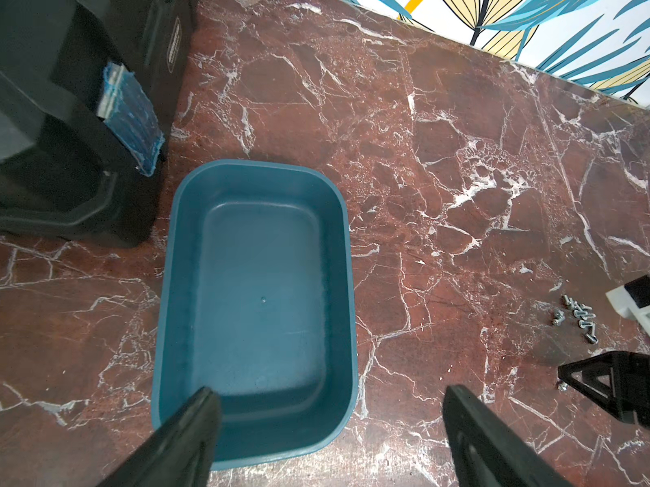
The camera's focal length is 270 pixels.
[request] Depth to point 529,201, please. Report lengths in mm. Answer in a sentence.
[reply] The distance between the lens and point 529,201 is 449 millimeters.
[request] camera distance: point 549,455 less than point 590,166?
[reply] yep
[request] Find the distance between point 505,30 and the camera. Report lengths in mm. Answer in a sentence.
[reply] The picture puts point 505,30 at a depth of 513 millimeters.
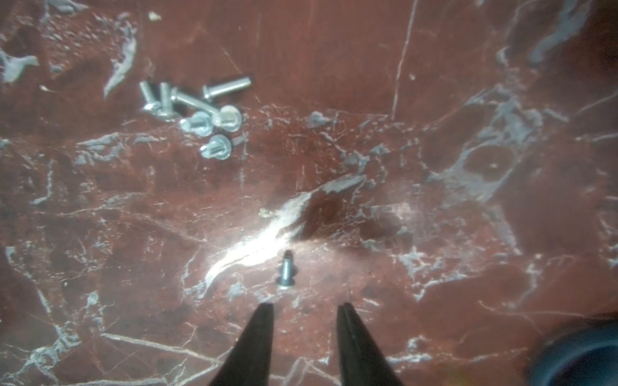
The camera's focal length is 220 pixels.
[request] Depth to point 411,330, please. Report lengths in mm. Answer in a sentence.
[reply] The distance between the lens and point 411,330 is 135 millimeters.
[request] Find the distance between point 482,312 and the camera. Report lengths in mm. Answer in a sentence.
[reply] The picture puts point 482,312 at a depth of 126 millimeters.
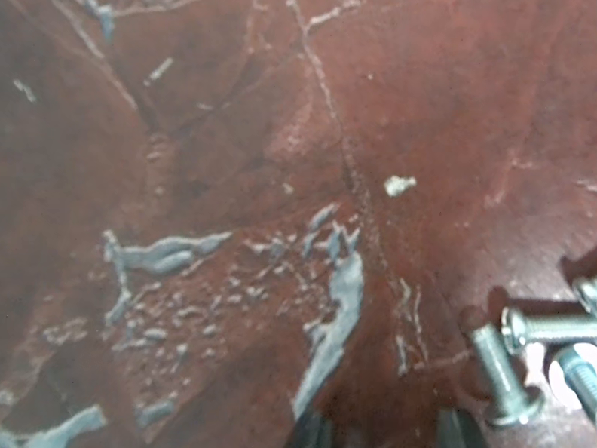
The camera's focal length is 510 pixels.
[request] Depth to point 328,438, please. Report lengths in mm. Answer in a sentence.
[reply] The distance between the lens and point 328,438 is 98 millimeters.
[request] Find the distance between point 5,442 and the camera. Report lengths in mm. Answer in a sentence.
[reply] The picture puts point 5,442 at a depth of 115 millimeters.
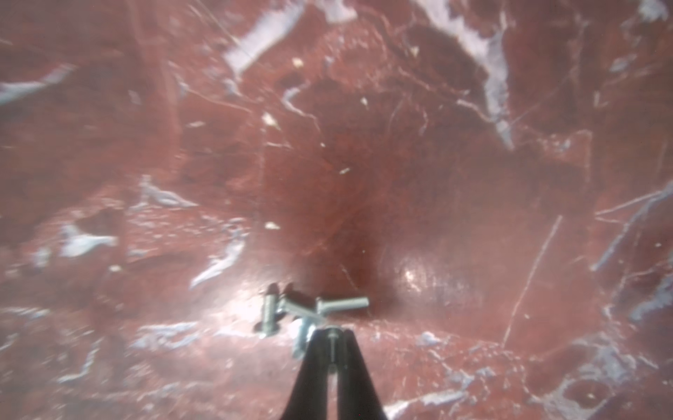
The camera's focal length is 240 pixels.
[request] Depth to point 200,109, please. Report lengths in mm. Answer in a sentence.
[reply] The distance between the lens and point 200,109 is 93 millimeters.
[request] Find the distance between point 375,47 and the camera. Report lengths in mm. Answer in a sentence.
[reply] The picture puts point 375,47 at a depth of 86 millimeters.
